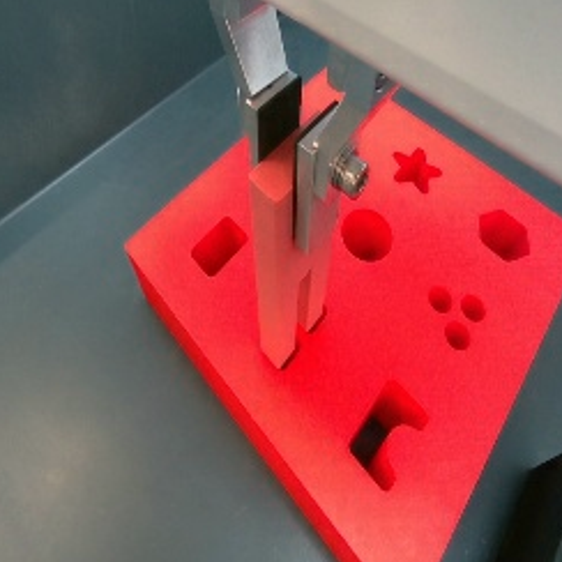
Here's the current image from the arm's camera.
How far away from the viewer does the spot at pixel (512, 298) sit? Approximately 22.7 cm.
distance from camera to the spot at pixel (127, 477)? Approximately 22.4 cm.
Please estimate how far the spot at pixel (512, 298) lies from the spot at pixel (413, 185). Approximately 8.8 cm.
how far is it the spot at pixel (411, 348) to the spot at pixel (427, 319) Approximately 2.0 cm.
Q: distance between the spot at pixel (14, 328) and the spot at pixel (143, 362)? Approximately 10.6 cm.
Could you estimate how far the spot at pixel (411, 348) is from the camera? Approximately 21.1 cm.
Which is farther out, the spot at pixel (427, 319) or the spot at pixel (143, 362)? The spot at pixel (143, 362).
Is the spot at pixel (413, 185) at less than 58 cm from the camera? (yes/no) Yes.
